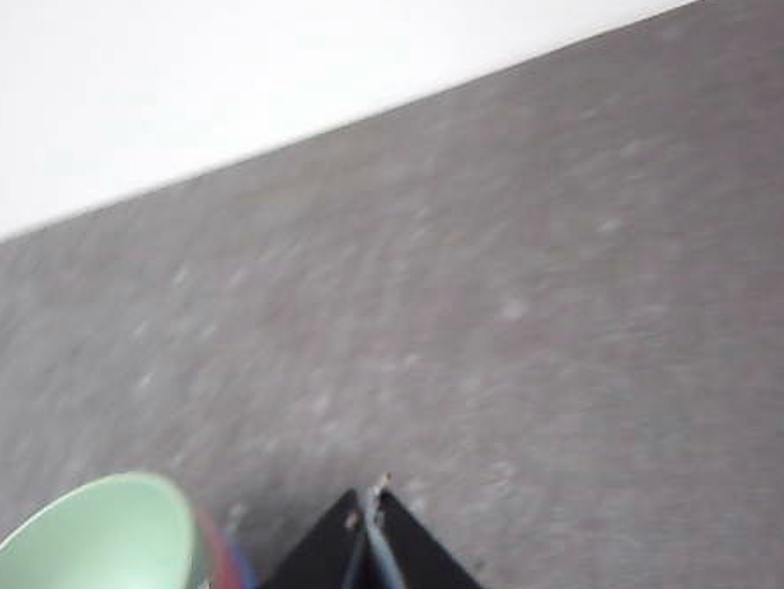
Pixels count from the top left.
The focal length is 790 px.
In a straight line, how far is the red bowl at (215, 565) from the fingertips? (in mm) 225
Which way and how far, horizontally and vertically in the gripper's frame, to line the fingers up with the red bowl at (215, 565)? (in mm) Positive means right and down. (-64, 134)
